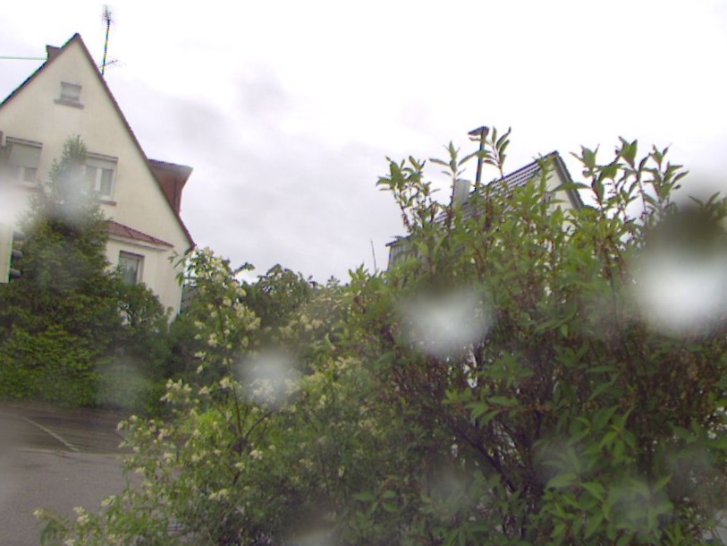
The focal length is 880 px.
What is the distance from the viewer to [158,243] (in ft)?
93.0

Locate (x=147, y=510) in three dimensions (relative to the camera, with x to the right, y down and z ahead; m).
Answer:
(-1.98, 2.09, 7.86)

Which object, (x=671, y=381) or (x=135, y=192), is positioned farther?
(x=135, y=192)

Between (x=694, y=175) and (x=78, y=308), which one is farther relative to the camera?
(x=78, y=308)

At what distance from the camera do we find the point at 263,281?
3942 cm

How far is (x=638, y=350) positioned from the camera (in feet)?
6.49

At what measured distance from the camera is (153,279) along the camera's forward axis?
2821cm

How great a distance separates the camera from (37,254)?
24.4m

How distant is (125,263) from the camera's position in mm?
26320

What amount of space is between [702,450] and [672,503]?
0.17 metres

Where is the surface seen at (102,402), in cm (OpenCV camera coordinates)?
(-732, 349, 2436)

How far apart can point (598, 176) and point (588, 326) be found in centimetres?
45

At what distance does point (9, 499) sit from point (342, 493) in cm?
559

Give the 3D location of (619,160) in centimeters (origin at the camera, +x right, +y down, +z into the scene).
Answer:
(61, -25, 217)

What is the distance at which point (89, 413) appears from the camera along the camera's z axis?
24.4 m

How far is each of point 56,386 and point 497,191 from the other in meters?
23.4

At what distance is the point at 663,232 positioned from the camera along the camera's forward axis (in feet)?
7.13

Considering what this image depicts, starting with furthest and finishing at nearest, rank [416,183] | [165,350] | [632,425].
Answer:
[165,350], [416,183], [632,425]

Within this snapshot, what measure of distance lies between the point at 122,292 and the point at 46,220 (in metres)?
2.75

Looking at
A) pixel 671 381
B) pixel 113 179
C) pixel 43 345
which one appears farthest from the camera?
pixel 113 179

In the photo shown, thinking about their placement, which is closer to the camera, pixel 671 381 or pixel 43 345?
pixel 671 381

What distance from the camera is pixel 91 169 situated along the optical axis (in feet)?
93.0

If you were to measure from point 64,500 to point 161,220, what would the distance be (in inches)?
837
